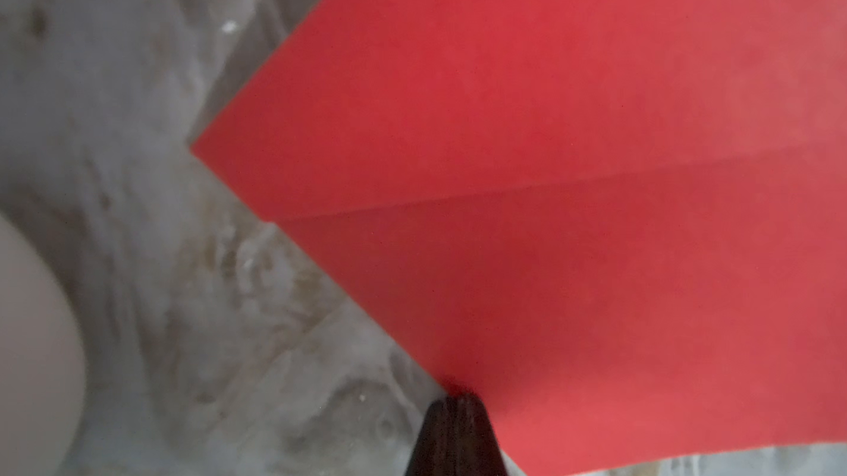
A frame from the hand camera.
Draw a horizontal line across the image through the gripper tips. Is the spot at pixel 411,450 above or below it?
The spot at pixel 411,450 appears below the gripper tips in the image.
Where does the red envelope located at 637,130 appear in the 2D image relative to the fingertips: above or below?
The red envelope located at 637,130 appears above the fingertips in the 2D image.
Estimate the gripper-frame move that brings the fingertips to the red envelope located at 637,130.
The fingertips need to go 3.1 cm to the right, 6.6 cm up and 0.3 cm forward.
